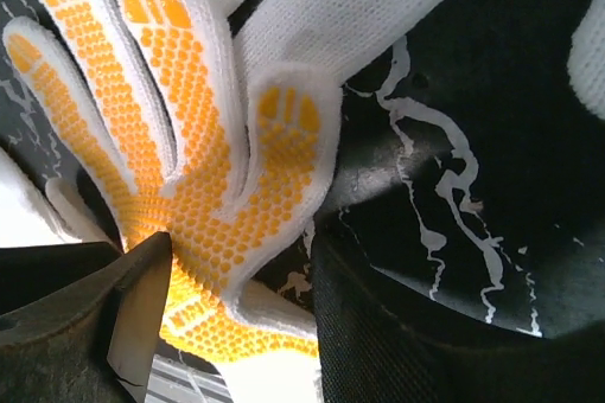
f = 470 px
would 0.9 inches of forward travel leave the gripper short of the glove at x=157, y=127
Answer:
yes
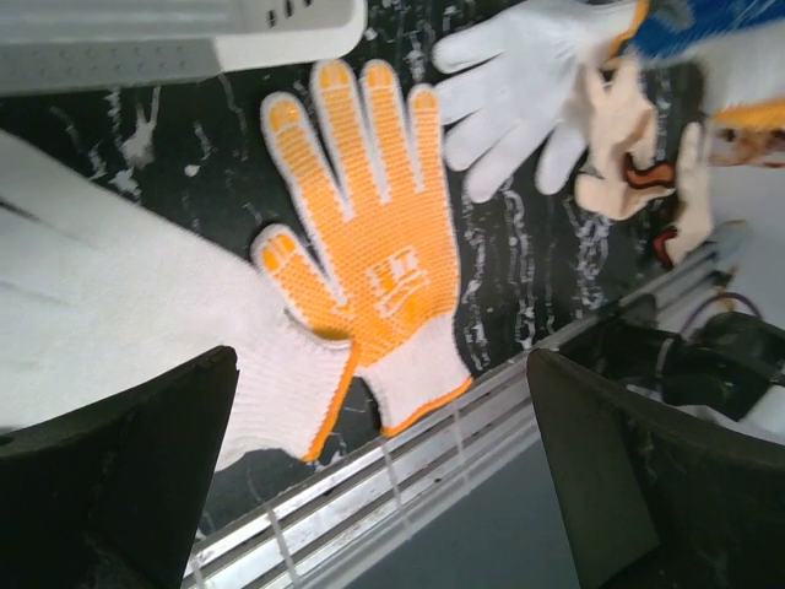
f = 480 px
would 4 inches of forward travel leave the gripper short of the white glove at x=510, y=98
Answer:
yes
